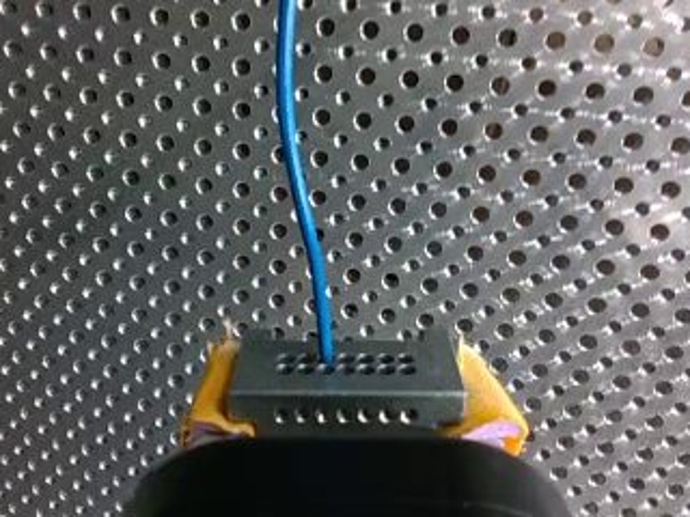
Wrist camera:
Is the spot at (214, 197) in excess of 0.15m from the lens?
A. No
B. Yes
B

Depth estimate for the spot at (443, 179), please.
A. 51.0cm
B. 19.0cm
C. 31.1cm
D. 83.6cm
C

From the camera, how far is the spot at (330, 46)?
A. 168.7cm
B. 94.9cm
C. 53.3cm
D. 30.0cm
D

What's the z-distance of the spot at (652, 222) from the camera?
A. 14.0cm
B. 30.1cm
B

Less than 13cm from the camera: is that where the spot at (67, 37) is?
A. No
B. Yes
A

